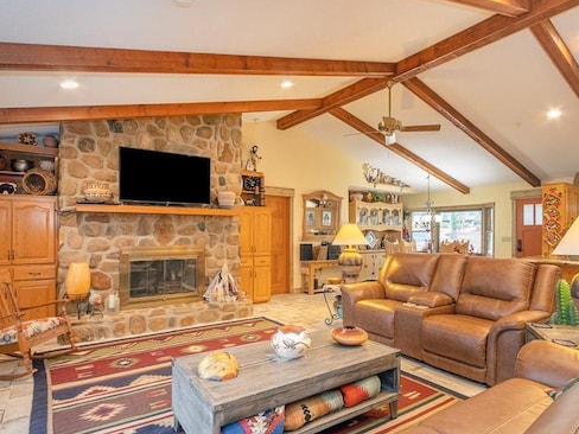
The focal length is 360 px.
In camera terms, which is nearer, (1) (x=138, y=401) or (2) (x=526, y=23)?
(1) (x=138, y=401)

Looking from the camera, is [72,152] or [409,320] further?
[72,152]

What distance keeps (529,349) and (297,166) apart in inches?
232

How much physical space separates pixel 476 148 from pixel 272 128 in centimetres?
383

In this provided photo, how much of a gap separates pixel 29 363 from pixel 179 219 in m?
2.51

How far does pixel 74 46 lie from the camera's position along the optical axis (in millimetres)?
2742

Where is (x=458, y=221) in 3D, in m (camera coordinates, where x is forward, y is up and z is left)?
(9.12, -0.11, -4.20)

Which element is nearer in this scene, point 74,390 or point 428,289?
point 74,390

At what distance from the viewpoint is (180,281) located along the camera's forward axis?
16.9 ft

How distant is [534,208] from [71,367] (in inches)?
329

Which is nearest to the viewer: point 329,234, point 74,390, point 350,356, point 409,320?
point 350,356

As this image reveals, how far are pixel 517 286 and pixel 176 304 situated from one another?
13.1ft

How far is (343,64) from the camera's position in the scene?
429 centimetres

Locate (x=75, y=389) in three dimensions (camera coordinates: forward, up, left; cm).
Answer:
(280, -136, 169)

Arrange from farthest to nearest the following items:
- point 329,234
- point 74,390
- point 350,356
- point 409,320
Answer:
point 329,234
point 409,320
point 74,390
point 350,356

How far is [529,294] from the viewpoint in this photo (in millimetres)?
3176

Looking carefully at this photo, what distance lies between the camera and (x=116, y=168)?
15.3 feet

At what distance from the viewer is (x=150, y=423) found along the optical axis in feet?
7.55

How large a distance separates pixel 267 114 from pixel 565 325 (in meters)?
5.09

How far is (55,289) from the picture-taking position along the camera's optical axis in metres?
4.34

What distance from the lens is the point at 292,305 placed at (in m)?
6.19

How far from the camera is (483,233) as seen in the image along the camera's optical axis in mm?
8578

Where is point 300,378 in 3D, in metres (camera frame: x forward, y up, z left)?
(1.92, -0.87, -0.06)
